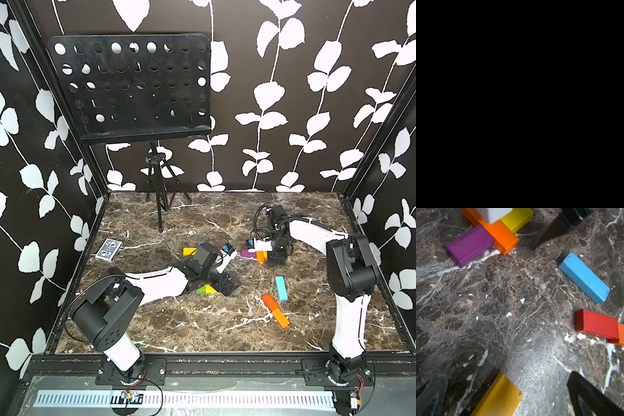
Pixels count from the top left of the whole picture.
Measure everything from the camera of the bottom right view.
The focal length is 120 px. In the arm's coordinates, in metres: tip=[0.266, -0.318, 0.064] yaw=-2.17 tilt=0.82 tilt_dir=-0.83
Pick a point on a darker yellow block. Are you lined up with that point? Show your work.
Darker yellow block: pixel (497, 398)
Where the gripper would land if it went straight down: (494, 368)
Offset right in the image: about 0.001 m
Offset up in the image: about -0.023 m
Image right, in the arm's axes = (cos(yaw), sin(yaw)) = (cos(-2.17), sin(-2.17)) = (-0.564, -0.826)
Image up, in the arm's axes = (-sin(yaw), cos(yaw)) = (0.826, -0.564)
Move = offset right * image right + offset up * image up = 0.001 * (-0.564, -0.826) + (-0.023) * (0.826, -0.564) = (-0.020, 0.012) m
Goal = tip + move = (0.266, -0.318) + (-0.020, 0.012) = (0.246, -0.306) m
Length of the move = sqrt((-0.020)^2 + 0.012^2) = 0.023 m
Lined up (within 0.02 m)? 0.023 >= 0.02, so no
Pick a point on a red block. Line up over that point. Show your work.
Red block: pixel (595, 324)
Where the gripper would land if it went straight down: (494, 368)
Offset right in the image: about 0.141 m
Offset up in the image: about 0.051 m
Image right, in the arm's axes = (cos(yaw), sin(yaw)) = (cos(-2.17), sin(-2.17)) = (-0.564, -0.826)
Image up, in the arm's axes = (-sin(yaw), cos(yaw)) = (0.826, -0.564)
Move = offset right * image right + offset up * image up = 0.141 * (-0.564, -0.826) + 0.051 * (0.826, -0.564) = (-0.037, -0.145) m
Goal = tip + move = (0.266, -0.318) + (-0.037, -0.145) = (0.229, -0.463) m
Length of the move = sqrt((-0.037)^2 + (-0.145)^2) = 0.150 m
Lined up to begin with (within 0.02 m)? 0.150 >= 0.02, so no
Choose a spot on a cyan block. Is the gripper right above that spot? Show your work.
Cyan block: pixel (583, 278)
Where the gripper would land if it went straight down: (494, 368)
Offset right in the image: about 0.134 m
Offset up in the image: about 0.117 m
Image right, in the arm's axes = (cos(yaw), sin(yaw)) = (cos(-2.17), sin(-2.17)) = (-0.564, -0.826)
Image up, in the arm's axes = (-sin(yaw), cos(yaw)) = (0.826, -0.564)
Move = offset right * image right + offset up * image up = 0.134 * (-0.564, -0.826) + 0.117 * (0.826, -0.564) = (0.021, -0.177) m
Goal = tip + move = (0.266, -0.318) + (0.021, -0.177) = (0.287, -0.495) m
Length of the move = sqrt(0.021^2 + (-0.177)^2) = 0.178 m
Lined up (within 0.02 m)? 0.178 >= 0.02, so no
